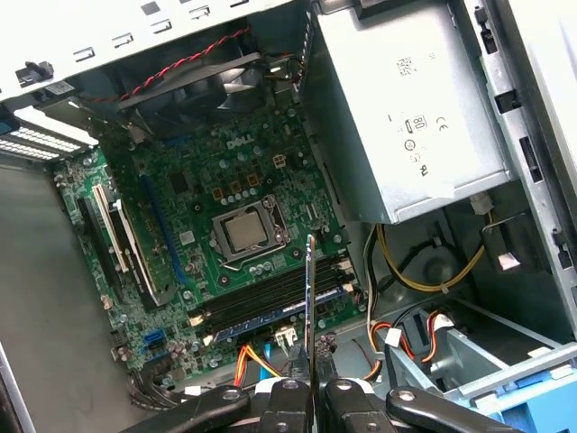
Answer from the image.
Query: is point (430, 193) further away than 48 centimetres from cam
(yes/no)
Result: no
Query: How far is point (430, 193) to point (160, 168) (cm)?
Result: 25.0 centimetres
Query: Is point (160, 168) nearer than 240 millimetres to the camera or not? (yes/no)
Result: no
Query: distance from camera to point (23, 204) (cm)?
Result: 29.6 centimetres
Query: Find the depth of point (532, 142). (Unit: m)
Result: 0.203 metres
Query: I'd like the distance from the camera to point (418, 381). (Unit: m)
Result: 0.232 metres
